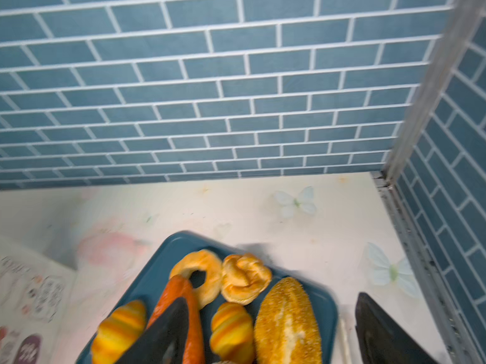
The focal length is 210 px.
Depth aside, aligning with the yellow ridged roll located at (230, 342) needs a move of 5 cm left and 25 cm down.
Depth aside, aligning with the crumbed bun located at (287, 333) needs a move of 3 cm right and 23 cm down.
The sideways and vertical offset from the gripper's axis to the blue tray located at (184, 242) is 19 cm left and 24 cm down.
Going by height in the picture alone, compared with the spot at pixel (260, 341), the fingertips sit higher.
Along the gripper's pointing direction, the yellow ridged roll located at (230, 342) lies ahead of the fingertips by 12 cm.
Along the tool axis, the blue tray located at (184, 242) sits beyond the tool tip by 32 cm.
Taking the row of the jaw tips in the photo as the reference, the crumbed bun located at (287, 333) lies below it.
